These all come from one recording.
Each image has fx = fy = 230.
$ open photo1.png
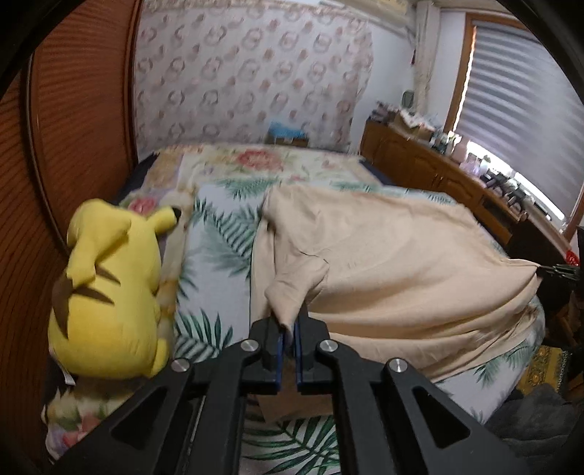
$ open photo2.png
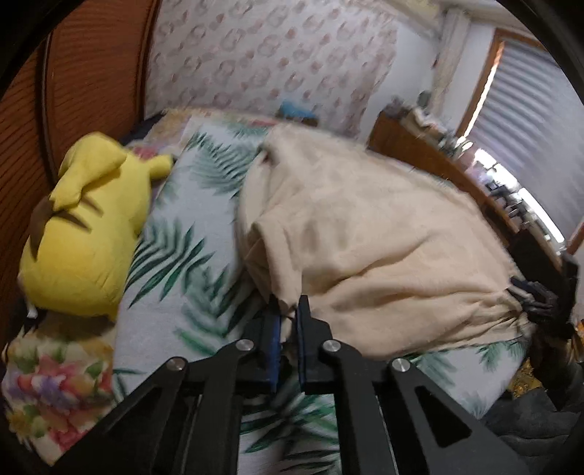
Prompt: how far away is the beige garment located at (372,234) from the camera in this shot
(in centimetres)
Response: It's roughly 18.7 centimeters from the lens.

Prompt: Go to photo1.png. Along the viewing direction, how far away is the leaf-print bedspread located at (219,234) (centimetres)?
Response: It's roughly 27.8 centimeters from the lens.

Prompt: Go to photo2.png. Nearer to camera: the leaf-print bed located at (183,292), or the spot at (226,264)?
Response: The leaf-print bed located at (183,292) is the nearer one.

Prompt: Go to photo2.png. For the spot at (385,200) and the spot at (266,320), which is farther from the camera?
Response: Farther: the spot at (385,200)

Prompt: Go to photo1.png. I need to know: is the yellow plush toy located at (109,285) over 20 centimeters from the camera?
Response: yep

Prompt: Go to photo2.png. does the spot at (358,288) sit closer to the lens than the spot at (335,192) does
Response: yep

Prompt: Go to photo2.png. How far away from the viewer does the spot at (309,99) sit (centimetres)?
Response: Maybe 177.4 centimeters.

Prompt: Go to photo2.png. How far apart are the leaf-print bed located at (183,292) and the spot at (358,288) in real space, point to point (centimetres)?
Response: ~11.3 centimeters

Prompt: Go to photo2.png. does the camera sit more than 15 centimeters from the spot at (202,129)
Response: yep

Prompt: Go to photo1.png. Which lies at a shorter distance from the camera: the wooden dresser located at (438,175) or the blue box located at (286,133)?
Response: The wooden dresser is nearer the lens.

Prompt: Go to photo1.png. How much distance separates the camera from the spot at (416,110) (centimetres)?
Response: Looks like 166.6 centimeters.

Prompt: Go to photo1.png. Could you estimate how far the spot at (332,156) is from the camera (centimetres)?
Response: 146.7 centimeters, roughly.

